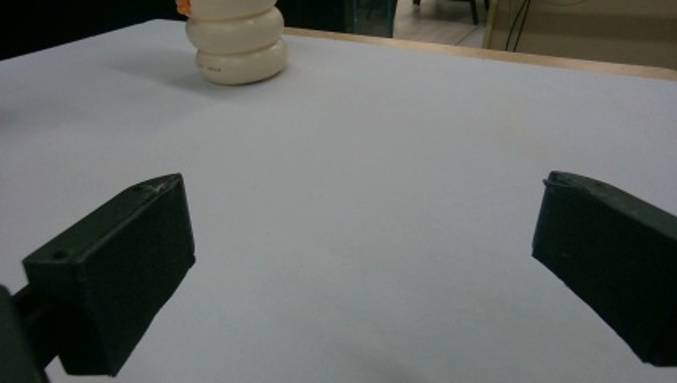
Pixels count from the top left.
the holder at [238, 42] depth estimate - 345mm
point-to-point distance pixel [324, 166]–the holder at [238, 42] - 186mm
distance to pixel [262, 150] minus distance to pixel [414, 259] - 92mm
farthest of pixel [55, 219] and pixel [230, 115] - Pixel [230, 115]
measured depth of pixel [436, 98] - 325mm
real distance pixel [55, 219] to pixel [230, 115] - 158mm
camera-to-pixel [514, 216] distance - 200mm
